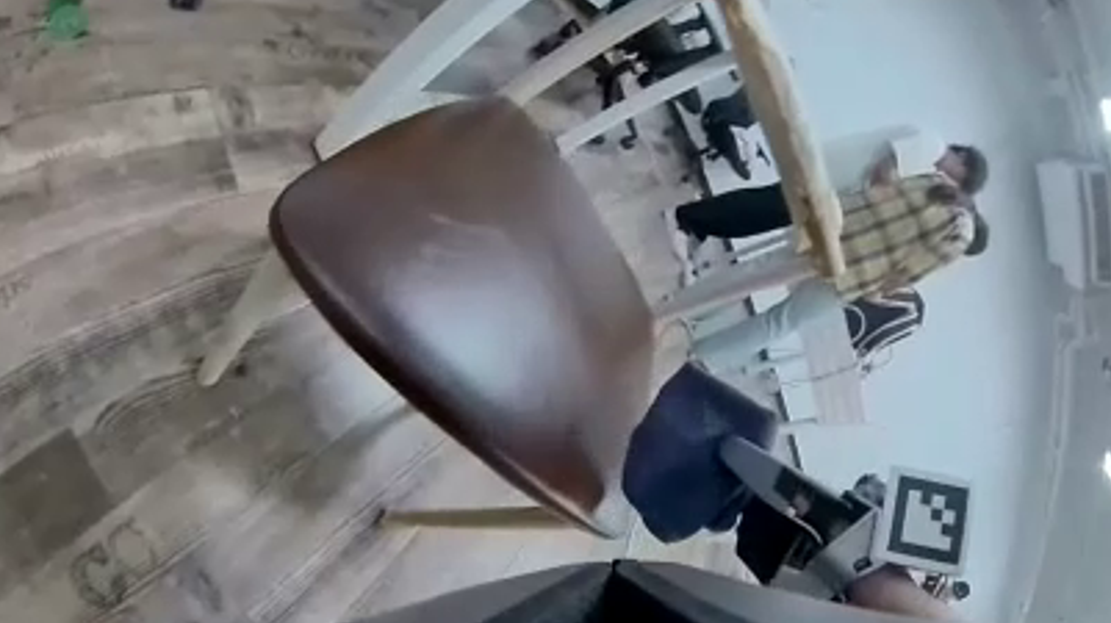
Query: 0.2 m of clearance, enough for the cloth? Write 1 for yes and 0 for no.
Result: 1
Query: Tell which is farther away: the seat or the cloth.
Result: cloth
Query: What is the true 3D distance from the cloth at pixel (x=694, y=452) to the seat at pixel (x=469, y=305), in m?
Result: 0.208
